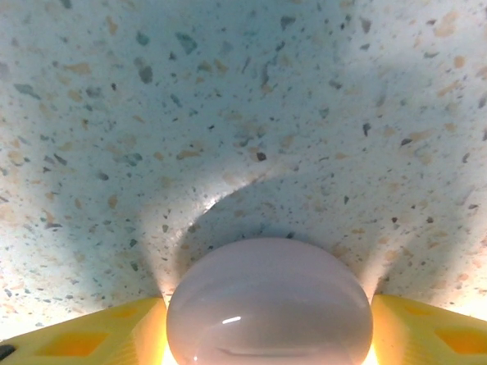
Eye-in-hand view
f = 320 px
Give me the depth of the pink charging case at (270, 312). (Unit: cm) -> About 6.9 cm
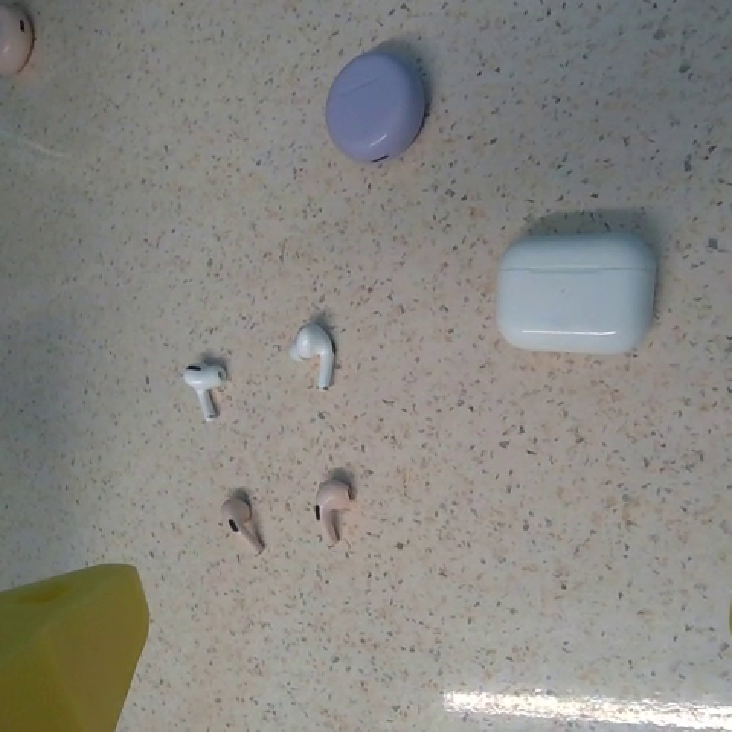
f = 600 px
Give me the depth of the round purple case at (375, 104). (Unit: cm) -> About 26.4 cm
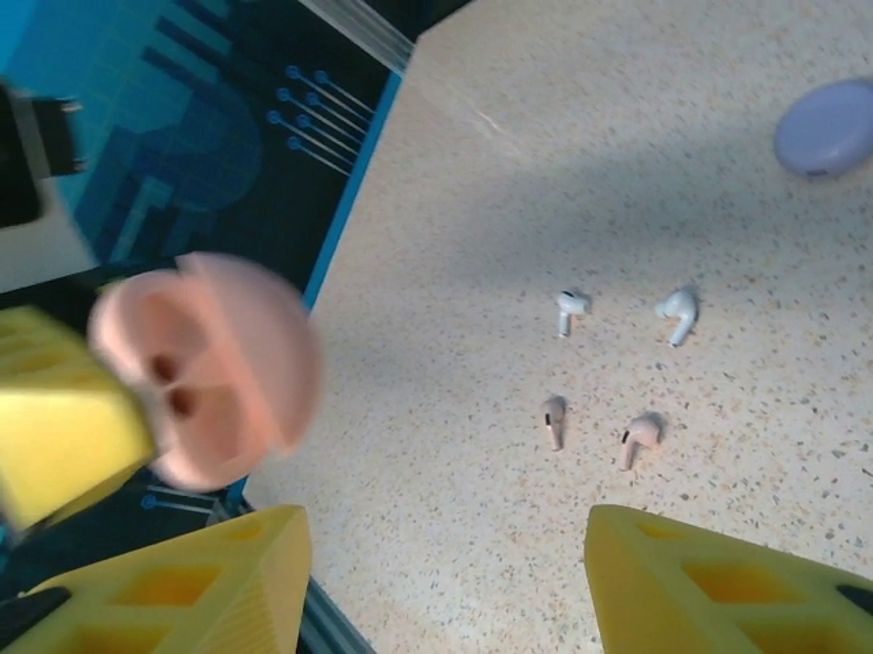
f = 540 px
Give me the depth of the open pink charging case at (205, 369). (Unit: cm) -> About 11.3 cm
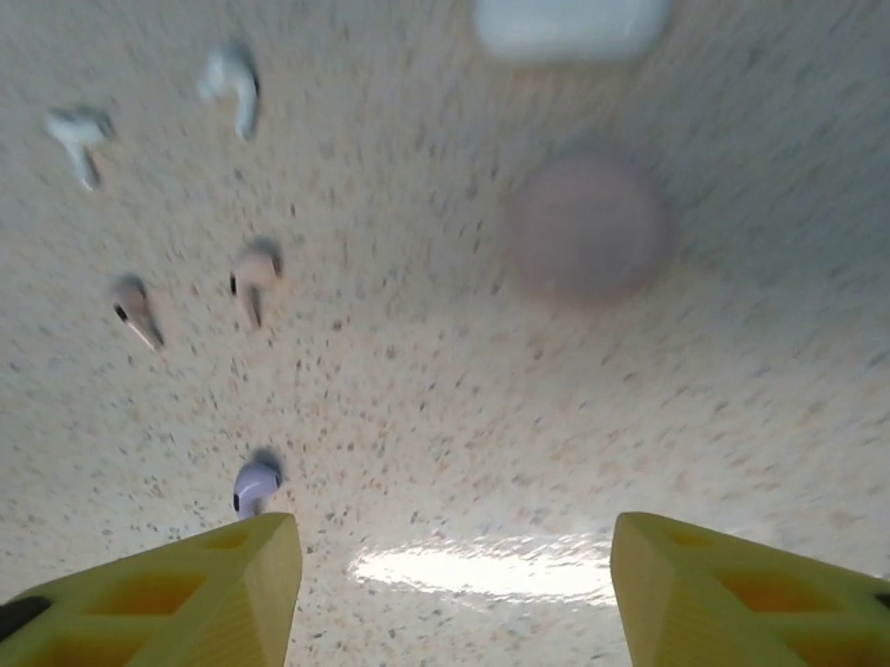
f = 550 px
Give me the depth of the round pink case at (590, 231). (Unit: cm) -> About 17.8 cm
